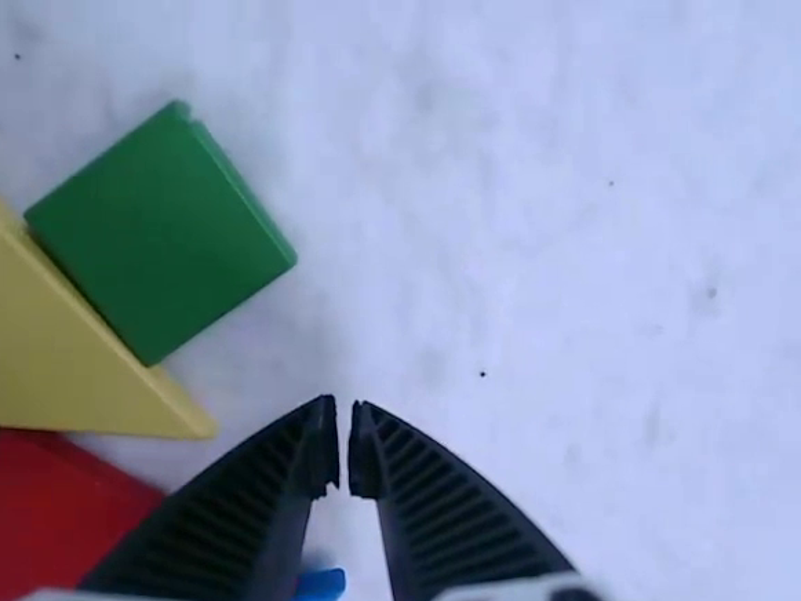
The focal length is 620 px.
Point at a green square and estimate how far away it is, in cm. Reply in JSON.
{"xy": [160, 248], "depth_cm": 11.4}
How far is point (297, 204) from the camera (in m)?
0.122
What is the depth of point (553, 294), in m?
0.129
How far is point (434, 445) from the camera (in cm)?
11.1
